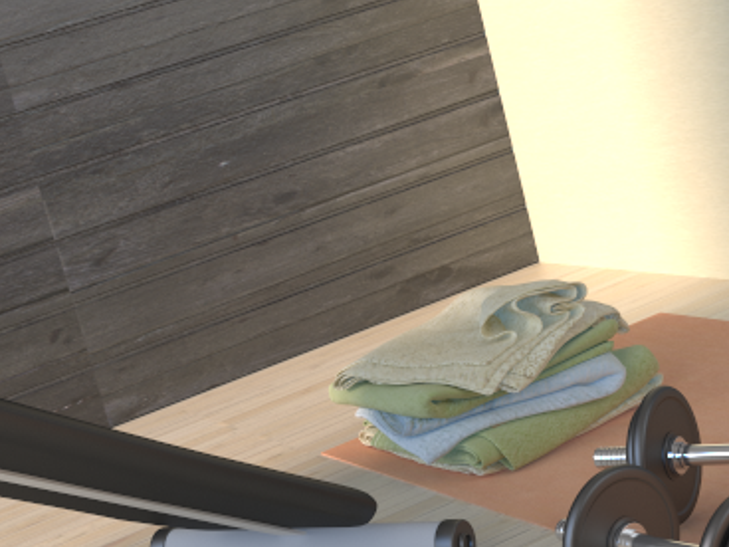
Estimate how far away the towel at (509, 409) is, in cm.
275.8
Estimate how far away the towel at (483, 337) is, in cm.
274.5
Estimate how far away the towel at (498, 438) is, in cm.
275.6
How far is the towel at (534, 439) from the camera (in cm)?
278.1
